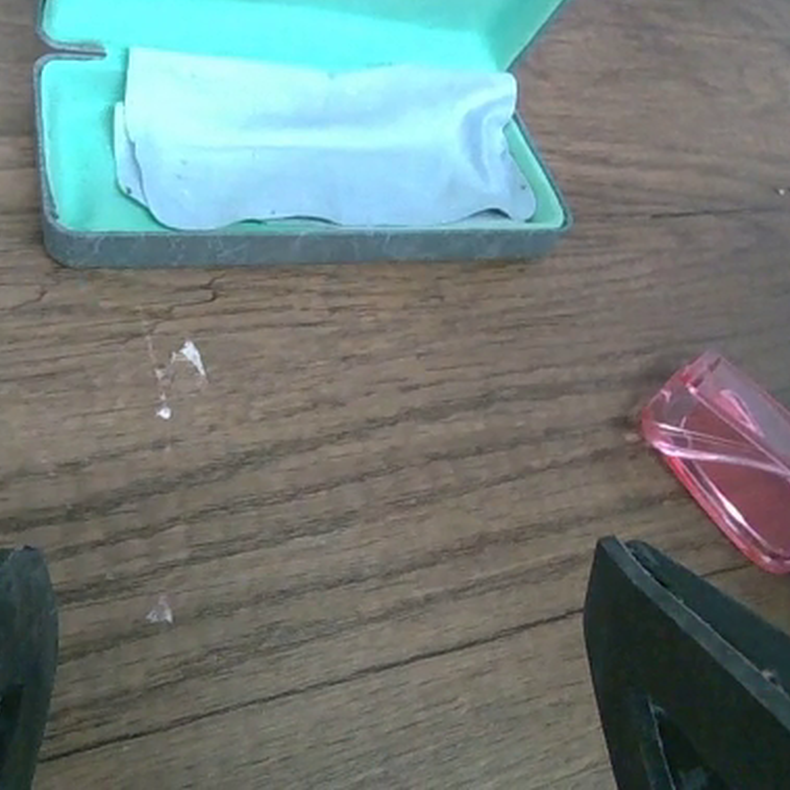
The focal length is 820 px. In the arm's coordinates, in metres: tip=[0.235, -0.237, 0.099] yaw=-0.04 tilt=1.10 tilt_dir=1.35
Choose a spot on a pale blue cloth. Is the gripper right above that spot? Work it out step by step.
Pale blue cloth: at (319, 144)
Going straight down, the gripper lands at: (177, 722)
Offset right in the picture ≈ 0.027 m
Offset up in the picture ≈ 0.165 m
Picture right, in the arm's axes = (cos(yaw), sin(yaw)) = (cos(-0.04), sin(-0.04)) = (0.999, -0.040)
Picture up, in the arm's axes = (-sin(yaw), cos(yaw)) = (0.040, 0.999)
Move = offset right × picture right + offset up × picture up = 0.027 × (0.999, -0.040) + 0.165 × (0.040, 0.999) = (0.034, 0.164) m
New position = tip + move = (0.235, -0.237) + (0.034, 0.164) = (0.269, -0.073) m
Length of the move = √(0.034² + 0.164²) = 0.167 m
Lined up (within 0.02 m)? 0.167 ≥ 0.02, so no
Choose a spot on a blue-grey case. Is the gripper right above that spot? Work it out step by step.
Blue-grey case: at (267, 244)
Going straight down, the gripper lands at: (177, 722)
Offset right in the picture ≈ 0.010 m
Offset up in the picture ≈ 0.116 m
Picture right, in the arm's axes = (cos(yaw), sin(yaw)) = (cos(-0.04), sin(-0.04)) = (0.999, -0.040)
Picture up, in the arm's axes = (-sin(yaw), cos(yaw)) = (0.040, 0.999)
Move = offset right × picture right + offset up × picture up = 0.010 × (0.999, -0.040) + 0.116 × (0.040, 0.999) = (0.015, 0.115) m
New position = tip + move = (0.235, -0.237) + (0.015, 0.115) = (0.250, -0.122) m
Length of the move = √(0.015² + 0.115²) = 0.116 m
Lined up (within 0.02 m)? 0.116 ≥ 0.02, so no
